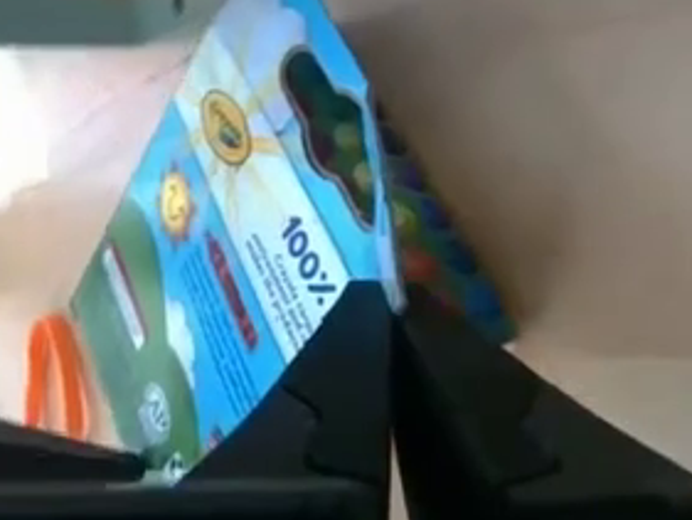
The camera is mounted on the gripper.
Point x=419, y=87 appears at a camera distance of 14 centimeters.
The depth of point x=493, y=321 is 13 centimeters.
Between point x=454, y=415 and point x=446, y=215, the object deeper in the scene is point x=446, y=215.
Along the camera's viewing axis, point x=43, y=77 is 27 centimeters out.
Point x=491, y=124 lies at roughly 13 centimeters from the camera.
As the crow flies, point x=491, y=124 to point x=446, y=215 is 2 centimeters.
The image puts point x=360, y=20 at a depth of 15 centimeters.
